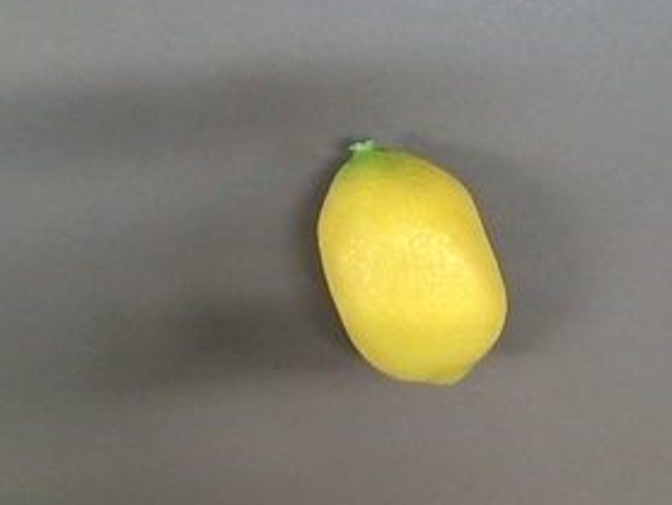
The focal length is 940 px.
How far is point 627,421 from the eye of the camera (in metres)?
0.38

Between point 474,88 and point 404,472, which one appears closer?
point 474,88

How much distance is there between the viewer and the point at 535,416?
384mm

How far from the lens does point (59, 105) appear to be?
36.8 cm

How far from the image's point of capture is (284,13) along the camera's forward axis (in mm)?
350

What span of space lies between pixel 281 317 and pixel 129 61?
11.7cm

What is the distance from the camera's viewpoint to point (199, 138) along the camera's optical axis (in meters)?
0.37

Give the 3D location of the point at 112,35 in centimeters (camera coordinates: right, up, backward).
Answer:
(-8.4, 8.3, -35.9)

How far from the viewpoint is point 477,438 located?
1.276ft

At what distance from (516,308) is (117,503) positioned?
189 millimetres

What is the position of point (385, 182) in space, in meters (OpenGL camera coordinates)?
(0.018, 0.025, -0.327)

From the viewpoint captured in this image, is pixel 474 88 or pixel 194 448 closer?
pixel 474 88

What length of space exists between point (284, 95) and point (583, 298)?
14.3 cm

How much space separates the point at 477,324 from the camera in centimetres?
32.2

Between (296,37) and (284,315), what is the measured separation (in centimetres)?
11.1

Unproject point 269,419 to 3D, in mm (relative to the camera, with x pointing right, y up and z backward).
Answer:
(-27, -68, -395)

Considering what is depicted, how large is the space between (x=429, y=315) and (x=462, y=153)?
73 mm

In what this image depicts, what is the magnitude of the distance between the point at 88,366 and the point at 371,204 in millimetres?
149

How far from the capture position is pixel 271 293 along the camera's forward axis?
0.38m

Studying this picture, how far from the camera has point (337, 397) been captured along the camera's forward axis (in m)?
0.39
